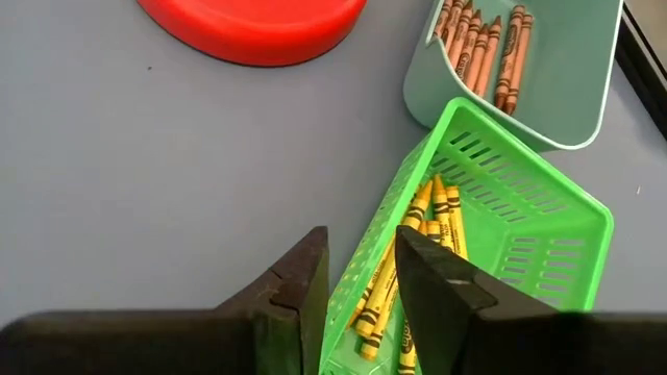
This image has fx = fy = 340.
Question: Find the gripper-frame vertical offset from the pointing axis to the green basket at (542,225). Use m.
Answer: down 0.036

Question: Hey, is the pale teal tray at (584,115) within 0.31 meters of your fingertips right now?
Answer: yes

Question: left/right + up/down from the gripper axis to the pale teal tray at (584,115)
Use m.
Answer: right 0.130 and up 0.028

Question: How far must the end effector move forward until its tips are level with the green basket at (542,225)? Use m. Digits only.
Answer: 0.086

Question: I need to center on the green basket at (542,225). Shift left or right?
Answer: right

